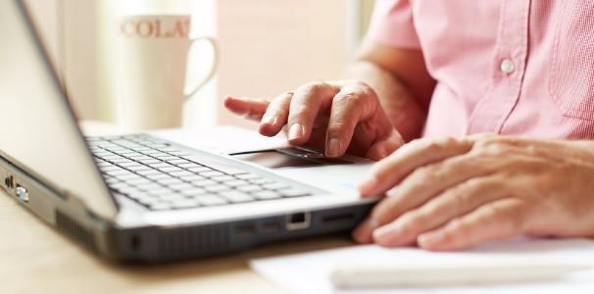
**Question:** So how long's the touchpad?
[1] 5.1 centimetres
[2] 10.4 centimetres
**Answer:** 2

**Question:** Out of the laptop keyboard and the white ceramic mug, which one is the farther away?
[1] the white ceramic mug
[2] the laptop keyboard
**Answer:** 1

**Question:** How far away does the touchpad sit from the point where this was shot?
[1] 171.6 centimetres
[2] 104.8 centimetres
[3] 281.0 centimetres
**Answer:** 2

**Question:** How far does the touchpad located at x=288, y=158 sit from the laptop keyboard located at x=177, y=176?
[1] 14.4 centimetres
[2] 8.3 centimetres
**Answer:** 1

